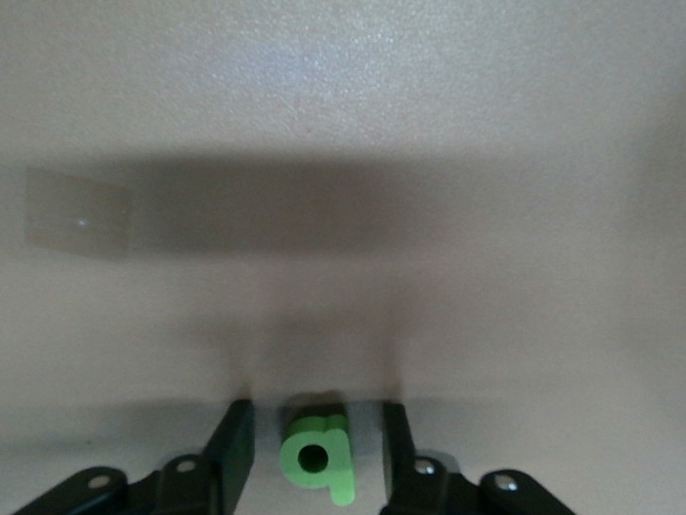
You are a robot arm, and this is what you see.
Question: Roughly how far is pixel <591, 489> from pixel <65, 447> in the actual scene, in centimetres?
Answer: Approximately 19.0 centimetres.

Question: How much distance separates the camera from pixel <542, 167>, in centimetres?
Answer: Approximately 13.4 centimetres.

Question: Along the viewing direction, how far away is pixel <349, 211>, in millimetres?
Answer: Approximately 136 millimetres.

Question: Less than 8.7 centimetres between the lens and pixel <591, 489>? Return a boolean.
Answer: False

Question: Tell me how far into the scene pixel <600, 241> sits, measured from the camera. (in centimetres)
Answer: Approximately 14.0 centimetres.

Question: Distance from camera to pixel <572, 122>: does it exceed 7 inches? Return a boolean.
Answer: False

